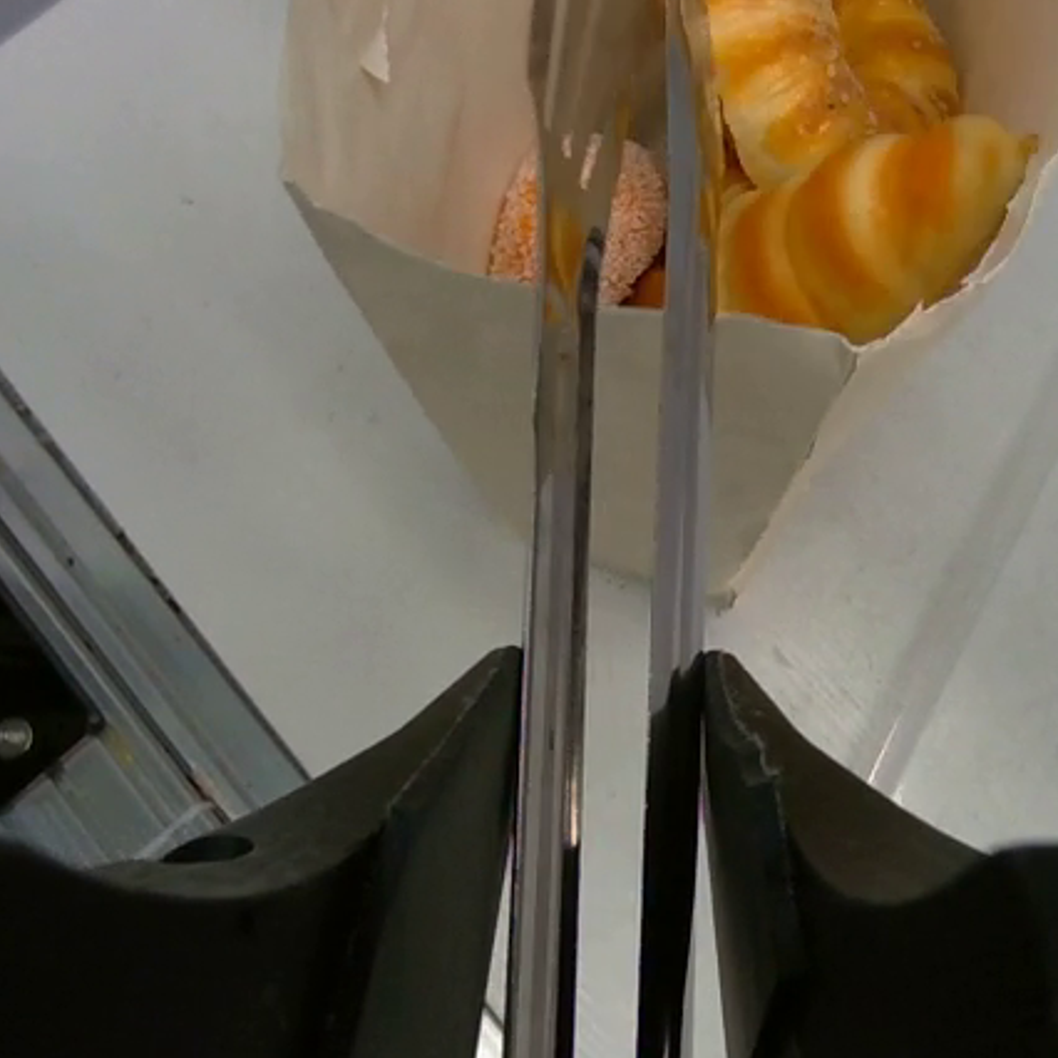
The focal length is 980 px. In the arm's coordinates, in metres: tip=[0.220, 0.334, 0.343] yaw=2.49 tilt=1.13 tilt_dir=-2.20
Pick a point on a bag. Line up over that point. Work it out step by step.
Bag: at (453, 353)
Going straight down, the gripper lands at: (666, 763)
Offset right in the image: about -0.050 m
Offset up in the image: about 0.093 m
Image right, in the arm's axes = (cos(yaw), sin(yaw)) = (cos(2.49), sin(2.49)) = (-0.795, 0.606)
Image up, in the arm's axes = (-sin(yaw), cos(yaw)) = (-0.606, -0.795)
Move = offset right * image right + offset up * image up = -0.050 * (-0.795, 0.606) + 0.093 * (-0.606, -0.795) = (-0.017, -0.104) m
Target = tip + move = (0.220, 0.334) + (-0.017, -0.104) = (0.203, 0.230) m
Distance to move = sqrt((-0.017)^2 + (-0.104)^2) = 0.105 m
Lined up before moving (within 0.02 m)? 0.105 >= 0.02, so no
